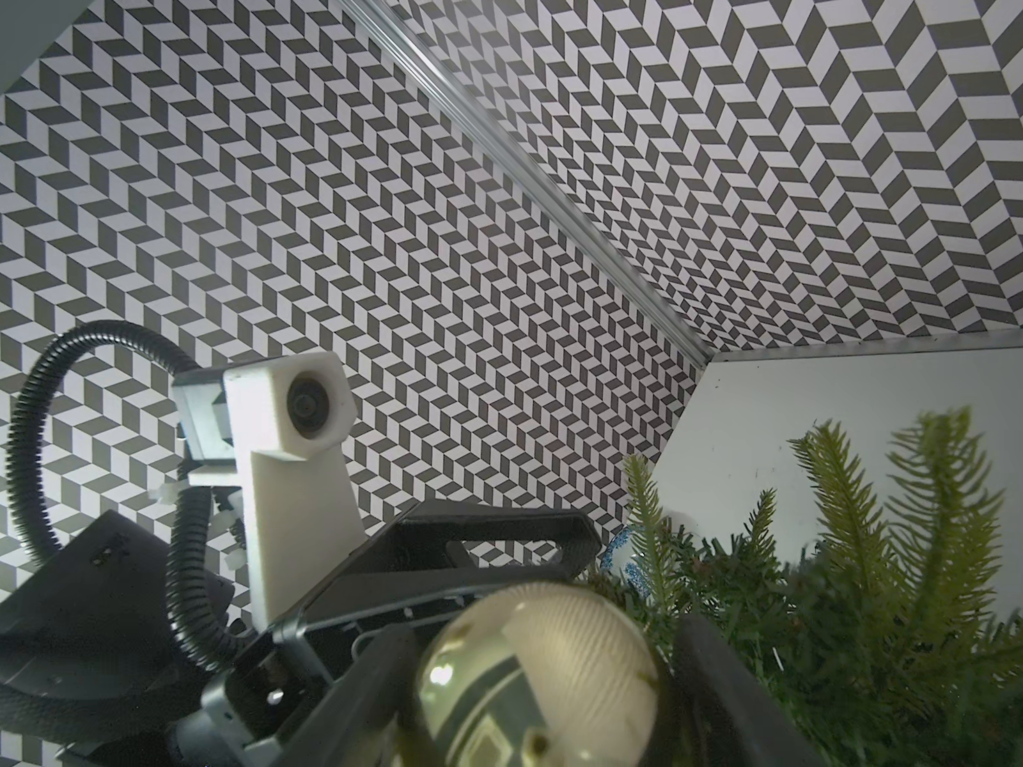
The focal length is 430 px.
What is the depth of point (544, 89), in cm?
53.6
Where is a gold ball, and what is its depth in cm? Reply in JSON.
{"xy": [540, 677], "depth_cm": 6.7}
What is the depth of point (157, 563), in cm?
17.4
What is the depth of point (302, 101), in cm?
55.7
